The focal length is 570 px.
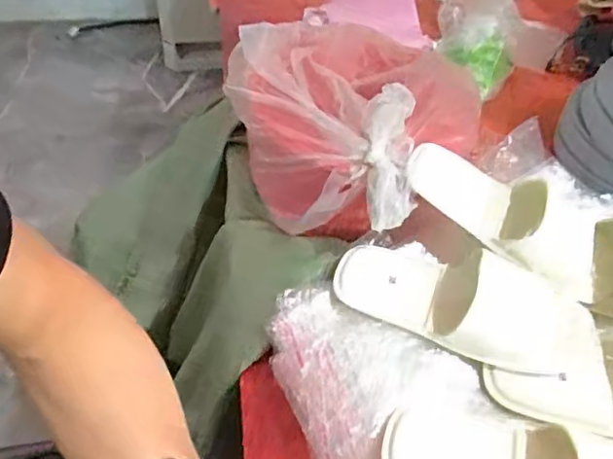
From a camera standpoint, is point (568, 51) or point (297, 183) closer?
point (297, 183)

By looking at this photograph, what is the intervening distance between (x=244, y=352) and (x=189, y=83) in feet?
4.363

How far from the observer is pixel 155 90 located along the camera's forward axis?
1.662 m

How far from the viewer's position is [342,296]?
54.0cm

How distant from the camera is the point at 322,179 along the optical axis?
0.606 meters

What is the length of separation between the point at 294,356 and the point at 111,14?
165.2 centimetres

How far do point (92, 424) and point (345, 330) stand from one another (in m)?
0.254

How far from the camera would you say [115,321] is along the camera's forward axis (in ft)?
1.084

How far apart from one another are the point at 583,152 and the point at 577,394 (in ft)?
1.102

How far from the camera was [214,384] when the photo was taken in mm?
561

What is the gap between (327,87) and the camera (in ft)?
2.084

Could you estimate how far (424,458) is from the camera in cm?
44.1

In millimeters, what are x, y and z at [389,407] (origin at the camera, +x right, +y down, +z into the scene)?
(68, 147, 470)

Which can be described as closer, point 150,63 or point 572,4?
point 572,4

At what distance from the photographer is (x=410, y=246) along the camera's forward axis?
59.2cm

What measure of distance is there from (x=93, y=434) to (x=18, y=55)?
1.799 meters

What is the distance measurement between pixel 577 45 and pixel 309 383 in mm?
763

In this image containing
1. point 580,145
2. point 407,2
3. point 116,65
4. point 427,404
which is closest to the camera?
point 427,404

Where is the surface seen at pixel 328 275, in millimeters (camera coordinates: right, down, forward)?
(22, 45, 562)

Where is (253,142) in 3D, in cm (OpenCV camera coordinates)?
(-6.0, -9.9, 65.1)

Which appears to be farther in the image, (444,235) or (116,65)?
(116,65)

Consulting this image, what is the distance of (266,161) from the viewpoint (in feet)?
2.116

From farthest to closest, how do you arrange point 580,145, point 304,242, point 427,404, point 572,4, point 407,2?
point 572,4, point 407,2, point 580,145, point 304,242, point 427,404
